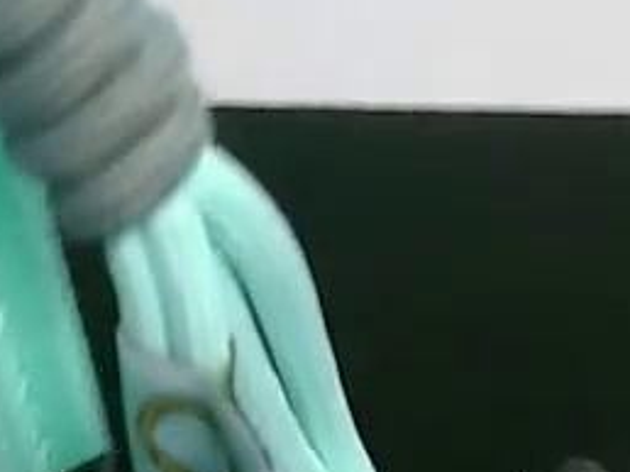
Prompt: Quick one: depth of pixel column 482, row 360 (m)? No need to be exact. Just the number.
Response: 0.29

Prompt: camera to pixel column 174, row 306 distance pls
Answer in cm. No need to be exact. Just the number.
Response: 12

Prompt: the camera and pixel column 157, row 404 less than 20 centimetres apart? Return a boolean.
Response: True

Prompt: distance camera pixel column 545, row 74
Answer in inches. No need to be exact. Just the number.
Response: 15

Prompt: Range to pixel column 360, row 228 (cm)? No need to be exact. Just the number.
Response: 35

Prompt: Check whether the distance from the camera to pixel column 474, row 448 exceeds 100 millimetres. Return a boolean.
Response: True

